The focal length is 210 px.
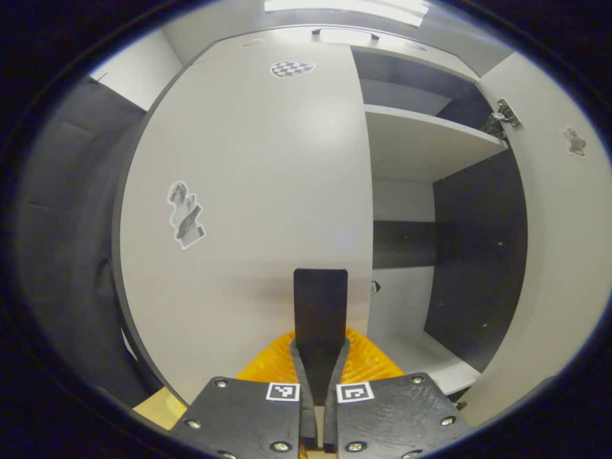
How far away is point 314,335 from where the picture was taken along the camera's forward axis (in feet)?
0.331

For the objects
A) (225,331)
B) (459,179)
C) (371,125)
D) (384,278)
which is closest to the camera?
(225,331)

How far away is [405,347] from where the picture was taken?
1.189 feet

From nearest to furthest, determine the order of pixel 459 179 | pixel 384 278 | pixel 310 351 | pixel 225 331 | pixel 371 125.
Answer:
pixel 310 351, pixel 225 331, pixel 371 125, pixel 459 179, pixel 384 278

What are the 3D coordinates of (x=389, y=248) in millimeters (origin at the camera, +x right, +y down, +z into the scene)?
(184, 47, 420)

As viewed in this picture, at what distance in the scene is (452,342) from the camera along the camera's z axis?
0.289 metres

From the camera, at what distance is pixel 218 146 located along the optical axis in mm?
153

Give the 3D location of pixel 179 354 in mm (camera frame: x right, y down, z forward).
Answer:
(-139, 150, 146)

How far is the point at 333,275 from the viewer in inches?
4.19

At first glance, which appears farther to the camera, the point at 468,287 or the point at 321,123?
the point at 468,287

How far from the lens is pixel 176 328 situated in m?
0.147

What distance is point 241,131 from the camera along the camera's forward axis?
153 mm

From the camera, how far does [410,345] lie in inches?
14.55

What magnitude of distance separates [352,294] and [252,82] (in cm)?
25.2

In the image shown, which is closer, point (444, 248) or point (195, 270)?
point (195, 270)

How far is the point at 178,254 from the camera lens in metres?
0.149

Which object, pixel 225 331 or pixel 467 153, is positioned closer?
pixel 225 331

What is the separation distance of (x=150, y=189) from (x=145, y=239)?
5.5 centimetres

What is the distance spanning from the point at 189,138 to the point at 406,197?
0.427 metres

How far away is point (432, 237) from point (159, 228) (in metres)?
0.505

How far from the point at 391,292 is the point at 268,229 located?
1.295 ft

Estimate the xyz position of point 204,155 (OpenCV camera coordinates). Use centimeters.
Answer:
(-9.0, -7.4, 15.3)

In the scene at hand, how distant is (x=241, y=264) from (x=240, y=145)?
0.110 metres
